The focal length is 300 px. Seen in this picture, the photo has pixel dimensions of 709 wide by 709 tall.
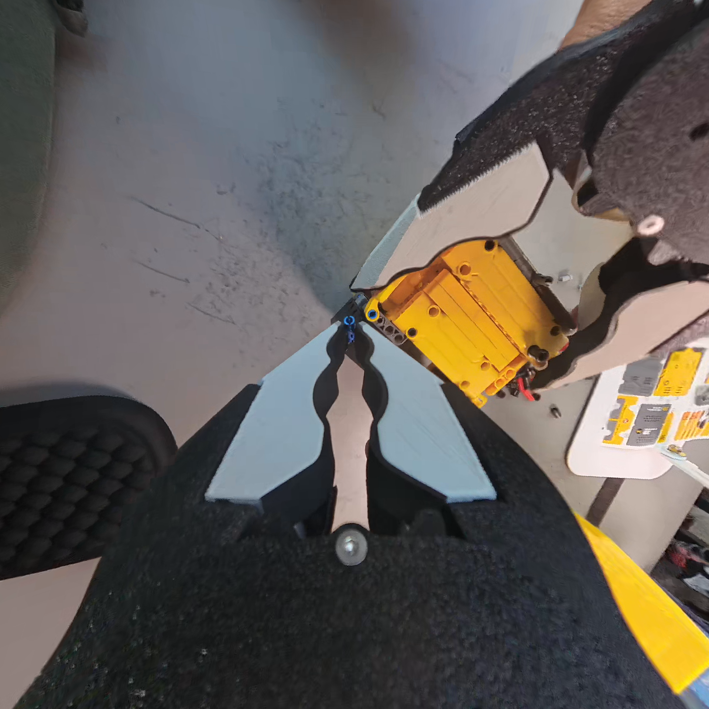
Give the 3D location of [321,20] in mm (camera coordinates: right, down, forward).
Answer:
(-20, -205, 183)

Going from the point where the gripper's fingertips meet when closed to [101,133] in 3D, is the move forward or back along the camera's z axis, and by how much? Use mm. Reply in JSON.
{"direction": "forward", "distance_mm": 23}

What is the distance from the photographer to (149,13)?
16.6 centimetres

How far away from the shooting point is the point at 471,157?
0.097 meters

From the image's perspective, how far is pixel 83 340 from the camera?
0.203 metres

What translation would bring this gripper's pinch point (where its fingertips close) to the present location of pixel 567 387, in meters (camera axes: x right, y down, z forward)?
(0.218, 0.048, 0.152)

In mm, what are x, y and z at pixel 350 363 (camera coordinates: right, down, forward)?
(-4, 7, 249)

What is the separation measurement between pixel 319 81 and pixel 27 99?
164 mm

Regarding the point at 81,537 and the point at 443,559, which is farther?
the point at 81,537

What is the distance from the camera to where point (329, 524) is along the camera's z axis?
0.286 m

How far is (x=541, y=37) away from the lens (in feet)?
0.693

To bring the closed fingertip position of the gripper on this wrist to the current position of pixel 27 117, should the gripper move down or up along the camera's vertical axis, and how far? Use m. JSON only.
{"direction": "up", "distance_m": 0.118}

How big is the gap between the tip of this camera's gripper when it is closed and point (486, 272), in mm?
72

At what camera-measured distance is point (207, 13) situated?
17.1 cm

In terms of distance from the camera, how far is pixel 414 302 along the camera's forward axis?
162mm

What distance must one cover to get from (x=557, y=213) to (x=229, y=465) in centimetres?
30.6

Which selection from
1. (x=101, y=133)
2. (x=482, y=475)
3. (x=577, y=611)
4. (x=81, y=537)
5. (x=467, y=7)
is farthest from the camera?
(x=81, y=537)

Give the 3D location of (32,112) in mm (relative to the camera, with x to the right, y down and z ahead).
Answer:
(-180, -135, 166)

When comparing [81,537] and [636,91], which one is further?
[81,537]

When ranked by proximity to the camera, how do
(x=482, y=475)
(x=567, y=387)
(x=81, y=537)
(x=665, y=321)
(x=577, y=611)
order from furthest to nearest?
(x=567, y=387) > (x=81, y=537) > (x=665, y=321) > (x=482, y=475) > (x=577, y=611)

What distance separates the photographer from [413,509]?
6.9 cm

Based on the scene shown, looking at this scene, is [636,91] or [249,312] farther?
[249,312]

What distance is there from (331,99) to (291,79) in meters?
0.026

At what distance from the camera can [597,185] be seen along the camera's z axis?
8.9cm

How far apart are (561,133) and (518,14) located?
0.213 m

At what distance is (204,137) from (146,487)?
0.246 m

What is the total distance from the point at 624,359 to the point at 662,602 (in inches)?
11.91
